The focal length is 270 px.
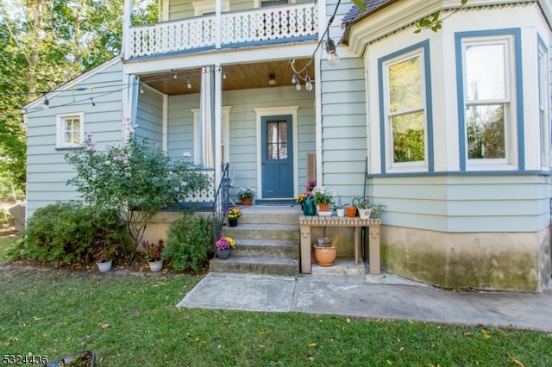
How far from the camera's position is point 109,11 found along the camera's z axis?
461 inches

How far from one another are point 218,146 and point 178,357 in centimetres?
375

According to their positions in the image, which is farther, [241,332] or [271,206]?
[271,206]

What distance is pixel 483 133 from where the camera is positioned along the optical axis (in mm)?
3480

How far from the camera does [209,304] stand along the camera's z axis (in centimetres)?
318

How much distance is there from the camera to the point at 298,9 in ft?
16.7

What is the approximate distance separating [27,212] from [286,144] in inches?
246

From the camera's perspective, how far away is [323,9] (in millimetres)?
4906

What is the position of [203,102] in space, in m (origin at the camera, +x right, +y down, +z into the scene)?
(-1.44, -1.61, 5.39)

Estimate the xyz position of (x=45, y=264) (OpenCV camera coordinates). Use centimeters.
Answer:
(-430, 150, 503)

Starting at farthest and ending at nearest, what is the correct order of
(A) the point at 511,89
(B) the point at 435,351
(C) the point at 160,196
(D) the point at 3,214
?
(D) the point at 3,214
(C) the point at 160,196
(A) the point at 511,89
(B) the point at 435,351

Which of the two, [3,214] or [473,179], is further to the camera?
[3,214]

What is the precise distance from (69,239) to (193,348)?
12.5ft

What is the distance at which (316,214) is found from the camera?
4.61m

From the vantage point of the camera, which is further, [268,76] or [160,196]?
[268,76]

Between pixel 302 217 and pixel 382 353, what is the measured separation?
2.20 metres

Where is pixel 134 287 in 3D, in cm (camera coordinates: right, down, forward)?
(-202, 149, 387)

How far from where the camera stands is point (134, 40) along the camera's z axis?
18.8 feet

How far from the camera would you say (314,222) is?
13.6 feet

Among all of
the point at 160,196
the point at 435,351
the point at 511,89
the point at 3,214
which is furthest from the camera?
the point at 3,214

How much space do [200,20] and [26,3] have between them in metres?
9.15

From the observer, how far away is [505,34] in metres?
3.38

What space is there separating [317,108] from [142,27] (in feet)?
13.6
